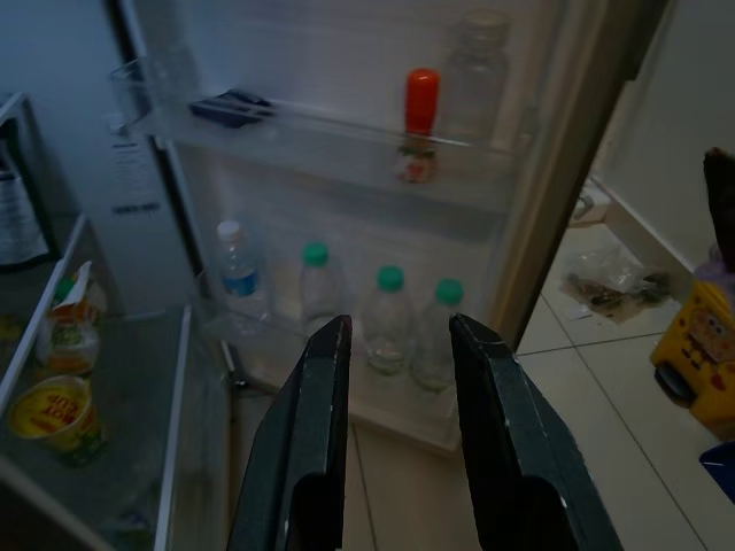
1. Give me the range from the camera to point (402, 307).
0.493 m
2. Which sits in front relative to the camera, point (357, 494) or point (691, 410)?
Point (357, 494)
3. In three-dimensional space, how far apart are point (255, 357) and point (53, 222)?
0.387 m
